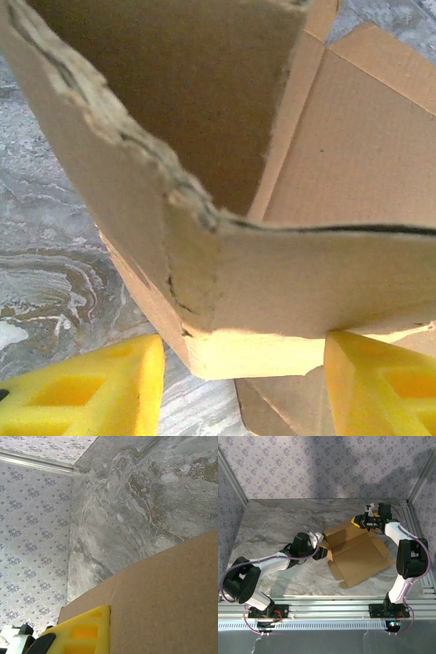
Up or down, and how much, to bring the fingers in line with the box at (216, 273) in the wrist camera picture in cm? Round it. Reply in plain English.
Move 4 cm up.

